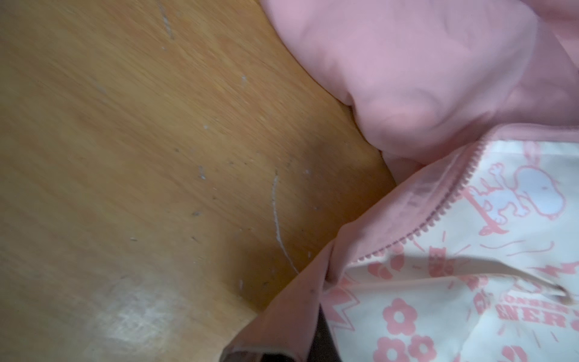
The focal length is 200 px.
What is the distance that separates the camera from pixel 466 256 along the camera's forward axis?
14.0 cm

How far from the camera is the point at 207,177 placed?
0.430 ft

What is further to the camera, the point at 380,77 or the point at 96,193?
the point at 380,77

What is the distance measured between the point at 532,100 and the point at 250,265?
0.238 meters

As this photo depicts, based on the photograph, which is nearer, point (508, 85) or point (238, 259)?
point (238, 259)

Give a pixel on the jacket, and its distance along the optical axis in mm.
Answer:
(407, 78), 150 mm

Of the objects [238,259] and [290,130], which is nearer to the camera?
[238,259]

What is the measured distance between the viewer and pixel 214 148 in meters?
0.135

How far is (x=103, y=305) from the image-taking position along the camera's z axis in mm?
106

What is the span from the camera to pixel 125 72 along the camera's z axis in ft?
0.415

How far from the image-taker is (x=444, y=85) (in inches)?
6.00

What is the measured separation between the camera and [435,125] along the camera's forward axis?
0.154 m

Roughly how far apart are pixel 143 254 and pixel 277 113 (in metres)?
0.119

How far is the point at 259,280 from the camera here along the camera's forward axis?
13.0 cm

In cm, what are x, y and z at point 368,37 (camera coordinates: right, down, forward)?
(4.9, -9.8, 14.4)

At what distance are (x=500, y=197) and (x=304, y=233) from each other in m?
0.132

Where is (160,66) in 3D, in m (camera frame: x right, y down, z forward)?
(-0.091, -0.073, 0.133)
